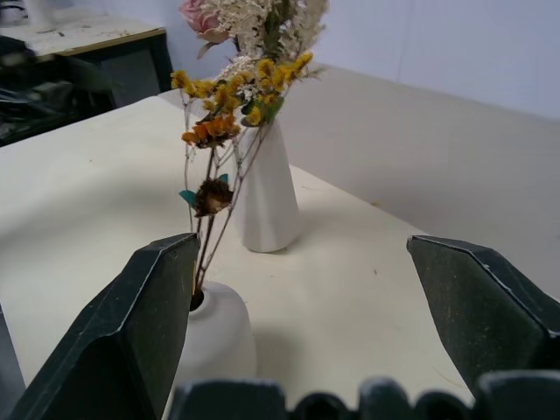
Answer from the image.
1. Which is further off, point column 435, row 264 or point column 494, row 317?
point column 435, row 264
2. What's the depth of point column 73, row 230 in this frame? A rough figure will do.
436 millimetres
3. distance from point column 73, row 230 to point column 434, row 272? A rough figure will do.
458 millimetres
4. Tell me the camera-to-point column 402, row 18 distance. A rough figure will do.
704 millimetres
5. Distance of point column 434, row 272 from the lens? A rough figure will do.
91 millimetres
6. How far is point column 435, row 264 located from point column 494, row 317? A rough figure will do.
24 millimetres
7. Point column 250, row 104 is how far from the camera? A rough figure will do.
208 millimetres
